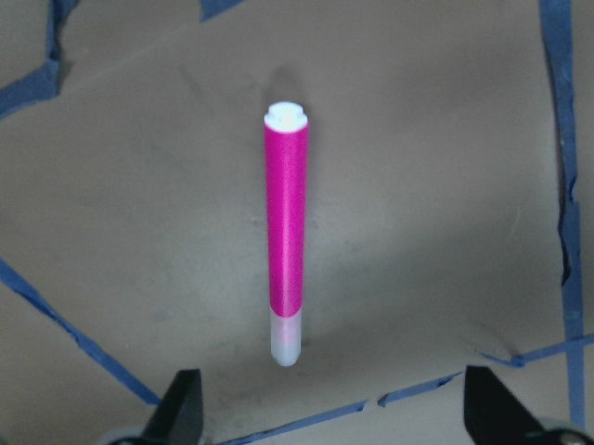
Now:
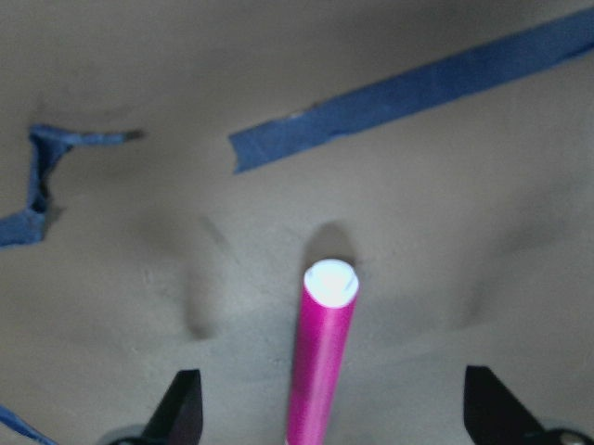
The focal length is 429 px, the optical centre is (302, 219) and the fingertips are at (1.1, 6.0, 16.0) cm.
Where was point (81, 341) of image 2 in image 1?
[91, 203]
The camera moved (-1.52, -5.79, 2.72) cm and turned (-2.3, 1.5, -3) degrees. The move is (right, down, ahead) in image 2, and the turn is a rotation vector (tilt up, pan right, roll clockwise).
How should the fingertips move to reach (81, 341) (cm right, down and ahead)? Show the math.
Same point in image 1: (91, 203)
Lens distortion: small
Corrected for the turn = (91, 203) rotated by (2.3, -1.5, 3) degrees = (78, 174)
Disparity in y = 174 - 341 = -167 px
Pixels from centre = 174 - 219 = -45 px
Depth = (focal length * move down - pixels from centre * move ahead) / disparity = (429 * (-5.79) - (-45) * 2.72) / (-167) = (-2483.91 - (-122.4)) / (-167) = -2361.51 / (-167) = 14.1 cm
Right of the camera = (x - centre x) * depth / focal length = (81 - 302) * 14.1 / 429 = -7.3 cm
Down from the camera = (y - centre y) * depth / focal length = (341 - 219) * 14.1 / 429 = 4.0 cm
Offset = (right, down, depth) - fingertips = (-7.3, 4.0, 14.1) - (1.1, 6.0, 16.0) = (-8.4, -2.0, -1.9) cm
Would the fingertips close on that exact spot? no
